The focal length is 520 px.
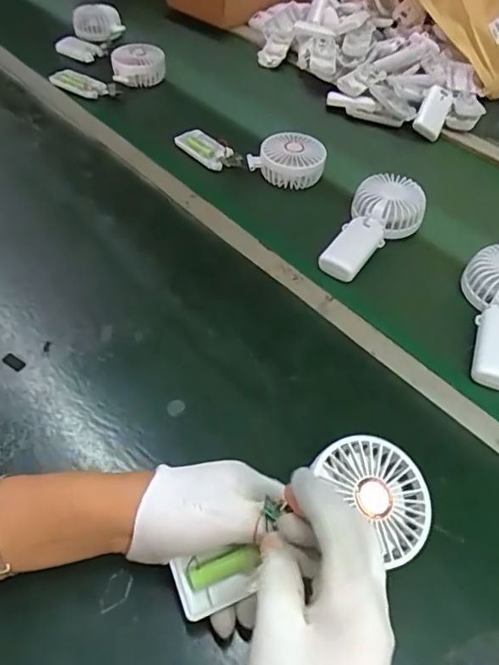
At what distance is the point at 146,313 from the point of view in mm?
526

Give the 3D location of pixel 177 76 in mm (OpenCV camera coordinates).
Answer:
(-123, -438, 859)

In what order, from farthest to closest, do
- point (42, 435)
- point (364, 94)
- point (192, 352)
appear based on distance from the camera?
point (364, 94) → point (192, 352) → point (42, 435)

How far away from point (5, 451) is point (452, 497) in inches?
14.69

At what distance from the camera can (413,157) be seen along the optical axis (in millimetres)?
775

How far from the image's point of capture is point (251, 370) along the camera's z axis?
500mm

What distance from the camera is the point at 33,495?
0.346 m

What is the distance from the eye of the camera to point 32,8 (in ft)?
3.214

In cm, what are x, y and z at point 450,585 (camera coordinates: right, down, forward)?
(14.6, 18.4, 38.5)

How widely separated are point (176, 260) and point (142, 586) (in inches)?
12.65

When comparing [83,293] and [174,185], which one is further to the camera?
[174,185]

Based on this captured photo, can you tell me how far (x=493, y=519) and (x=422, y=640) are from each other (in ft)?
0.363

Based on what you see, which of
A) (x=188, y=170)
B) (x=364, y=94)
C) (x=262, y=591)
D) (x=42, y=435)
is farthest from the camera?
(x=364, y=94)

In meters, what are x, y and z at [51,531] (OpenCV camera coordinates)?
(-0.128, 0.129, 0.339)

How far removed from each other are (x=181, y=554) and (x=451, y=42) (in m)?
0.981

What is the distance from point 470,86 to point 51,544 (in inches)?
36.47

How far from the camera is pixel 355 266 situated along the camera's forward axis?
591 millimetres

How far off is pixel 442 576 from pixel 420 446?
103mm

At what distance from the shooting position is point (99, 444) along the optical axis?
452 millimetres

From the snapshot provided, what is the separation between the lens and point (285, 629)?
0.275 metres

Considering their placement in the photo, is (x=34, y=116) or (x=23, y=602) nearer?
(x=23, y=602)

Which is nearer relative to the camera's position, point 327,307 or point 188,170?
point 327,307

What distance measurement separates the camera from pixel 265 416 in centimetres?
47.2
